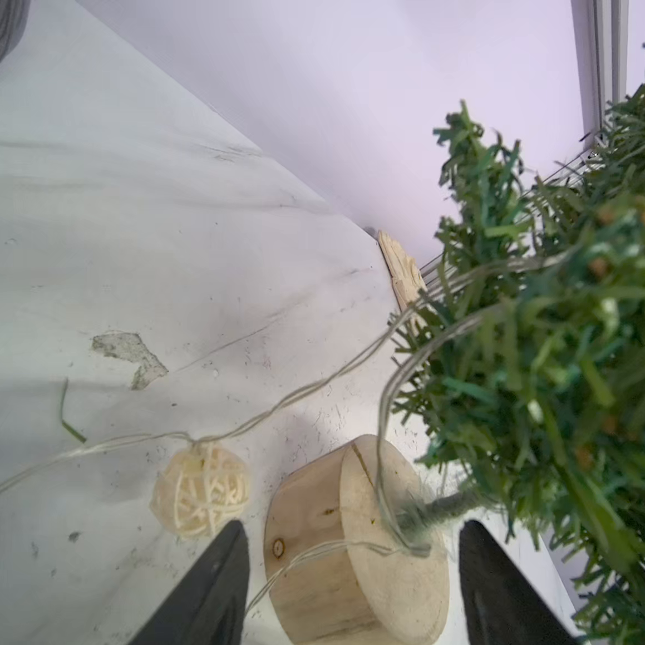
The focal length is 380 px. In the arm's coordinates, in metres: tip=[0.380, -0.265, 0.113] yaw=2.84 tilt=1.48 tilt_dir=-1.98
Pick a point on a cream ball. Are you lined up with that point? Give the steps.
Cream ball: pixel (200, 491)
Going straight down, the gripper lands at: (361, 541)
Offset right in the picture ≈ -0.022 m
Offset up in the picture ≈ 0.023 m
Picture right, in the arm's axes = (cos(yaw), sin(yaw)) = (cos(2.84), sin(2.84)) = (-0.955, 0.297)
Picture up, in the arm's axes = (-sin(yaw), cos(yaw)) = (-0.297, -0.955)
Move = offset right × picture right + offset up × picture up = -0.022 × (-0.955, 0.297) + 0.023 × (-0.297, -0.955) = (0.014, -0.028) m
Goal = tip + move = (0.380, -0.265) + (0.014, -0.028) = (0.394, -0.293) m
Length of the move = √(0.014² + (-0.028)²) = 0.031 m
Lined up (within 0.02 m)? 0.031 ≥ 0.02, so no
